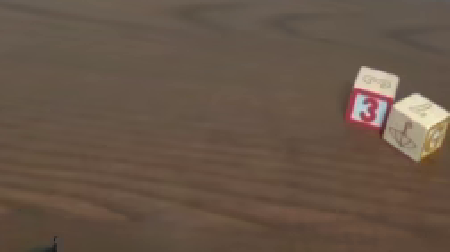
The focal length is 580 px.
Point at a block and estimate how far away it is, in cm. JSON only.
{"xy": [418, 118], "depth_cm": 37.7}
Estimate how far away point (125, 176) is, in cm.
34.3
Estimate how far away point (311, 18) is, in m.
0.543
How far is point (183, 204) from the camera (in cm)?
32.9
